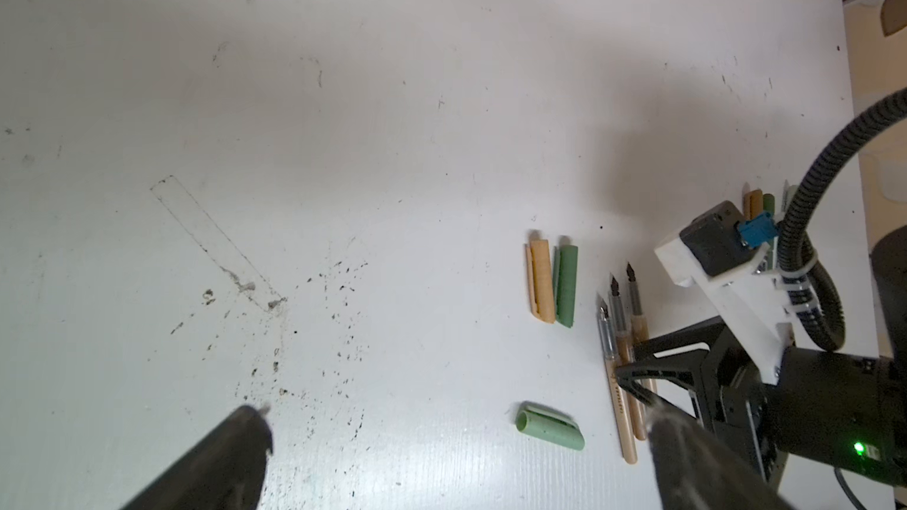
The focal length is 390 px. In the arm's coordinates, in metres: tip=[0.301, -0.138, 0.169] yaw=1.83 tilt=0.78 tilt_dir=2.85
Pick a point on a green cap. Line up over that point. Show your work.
Green cap: at (542, 422)
Where the gripper would land: (331, 343)
Gap right in the picture ≈ 0.143 m
Gap up in the picture ≈ -0.058 m
Picture right, in the arm's axes = (cos(yaw), sin(yaw)) = (cos(1.83), sin(1.83)) = (-0.256, 0.967)
Picture up, in the arm's axes = (-sin(yaw), cos(yaw)) = (-0.967, -0.256)
Move = gap right * picture right + gap up * picture up = 0.143 * (-0.256, 0.967) + (-0.058) * (-0.967, -0.256) = (0.019, 0.153) m
New position = tip + move = (0.301, -0.138) + (0.019, 0.153) = (0.320, 0.015) m
Distance to move = sqrt(0.019^2 + 0.153^2) = 0.154 m
Already lined up (within 0.02 m)? 0.154 >= 0.02, so no
